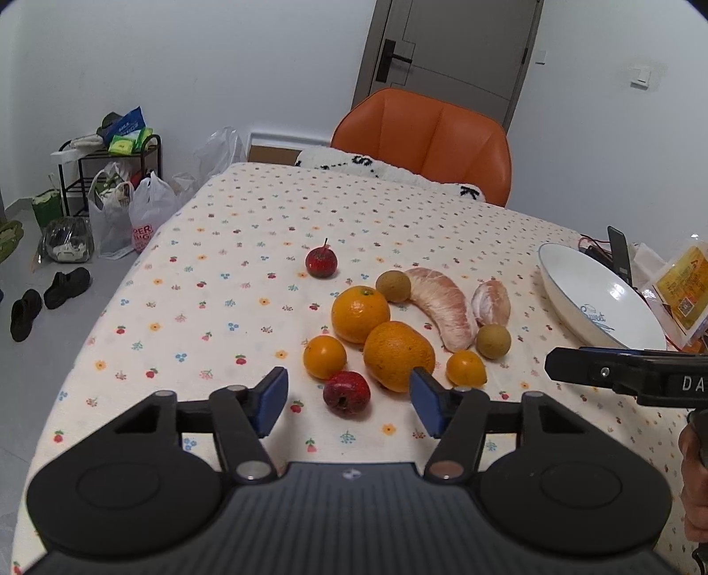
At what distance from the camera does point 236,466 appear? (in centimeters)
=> roughly 6.0 centimeters
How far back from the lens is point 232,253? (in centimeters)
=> roughly 27.6 centimeters
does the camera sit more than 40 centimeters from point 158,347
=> no
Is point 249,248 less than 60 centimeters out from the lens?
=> yes
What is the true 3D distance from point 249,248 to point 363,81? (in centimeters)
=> roughly 150.7 centimeters
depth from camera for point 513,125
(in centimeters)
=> roughly 150.4 centimeters
